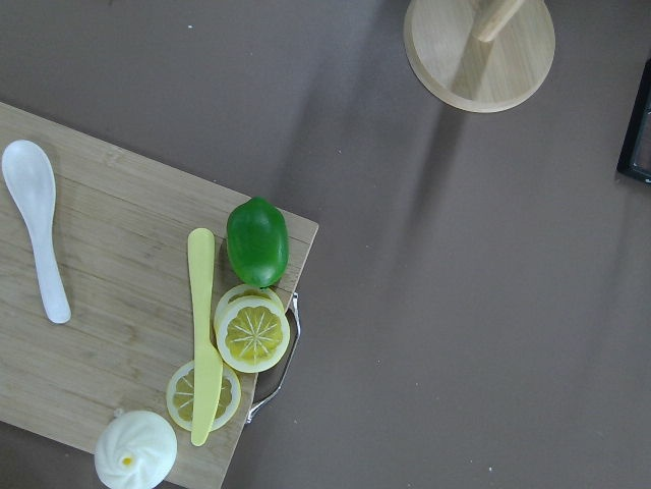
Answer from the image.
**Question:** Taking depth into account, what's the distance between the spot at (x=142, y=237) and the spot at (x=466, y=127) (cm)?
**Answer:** 31.2 cm

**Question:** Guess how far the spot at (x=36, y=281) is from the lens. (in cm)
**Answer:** 38.4 cm

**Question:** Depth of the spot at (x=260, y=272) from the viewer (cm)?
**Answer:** 36.0 cm

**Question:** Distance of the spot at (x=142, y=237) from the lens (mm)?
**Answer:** 396 mm

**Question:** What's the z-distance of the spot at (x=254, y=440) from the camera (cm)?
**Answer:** 39.8 cm

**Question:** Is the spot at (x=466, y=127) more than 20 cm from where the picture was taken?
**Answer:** yes

